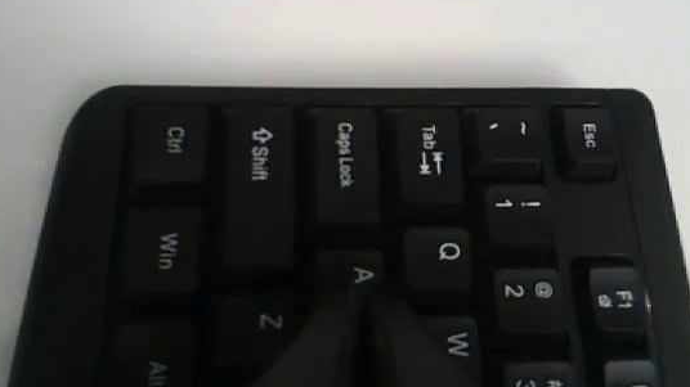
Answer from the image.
How far is the key seen at <358, 270> from the end effector fingertips? A rough figure will do. Write numbers in words. Two centimetres.
